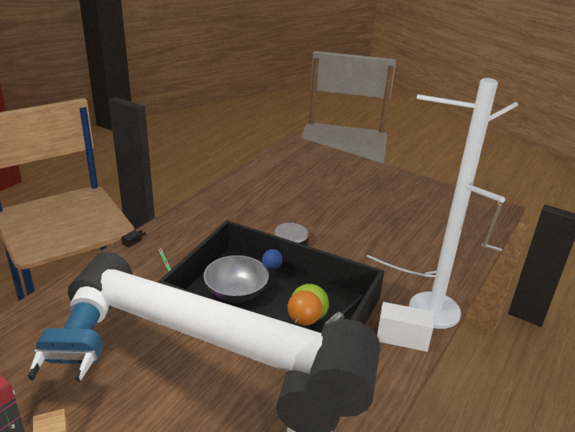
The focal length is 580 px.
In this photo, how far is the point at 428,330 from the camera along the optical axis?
1.089m

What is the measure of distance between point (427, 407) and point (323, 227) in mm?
1051

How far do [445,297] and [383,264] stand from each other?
16.9 cm

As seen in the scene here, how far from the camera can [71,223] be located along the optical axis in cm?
224.1

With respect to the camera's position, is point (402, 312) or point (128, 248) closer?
point (402, 312)

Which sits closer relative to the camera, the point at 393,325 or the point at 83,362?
the point at 83,362

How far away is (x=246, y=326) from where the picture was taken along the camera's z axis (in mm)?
817

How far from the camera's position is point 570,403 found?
219.8 centimetres

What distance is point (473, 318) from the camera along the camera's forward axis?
2.525 meters

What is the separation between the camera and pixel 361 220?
150.3 cm

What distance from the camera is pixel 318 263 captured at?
49.79 inches

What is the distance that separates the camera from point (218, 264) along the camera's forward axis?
1253 millimetres

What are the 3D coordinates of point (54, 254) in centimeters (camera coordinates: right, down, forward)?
(-83.0, 13.7, 207.3)

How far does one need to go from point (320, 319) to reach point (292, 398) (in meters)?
0.448

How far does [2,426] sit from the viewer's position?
2.656 ft

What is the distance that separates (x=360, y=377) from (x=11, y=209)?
6.611 feet

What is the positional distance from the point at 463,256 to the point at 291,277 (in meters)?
0.427

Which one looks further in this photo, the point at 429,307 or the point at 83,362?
the point at 429,307

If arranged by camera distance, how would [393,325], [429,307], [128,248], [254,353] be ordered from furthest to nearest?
[128,248] > [429,307] > [393,325] > [254,353]

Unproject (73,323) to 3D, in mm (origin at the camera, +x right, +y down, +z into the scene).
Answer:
(-354, 178, 963)

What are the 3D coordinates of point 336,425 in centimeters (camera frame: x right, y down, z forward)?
(6.2, 26.5, 73.9)

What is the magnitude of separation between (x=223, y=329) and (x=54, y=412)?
0.299 meters

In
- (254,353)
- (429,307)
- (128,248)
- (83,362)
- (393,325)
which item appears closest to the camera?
(254,353)
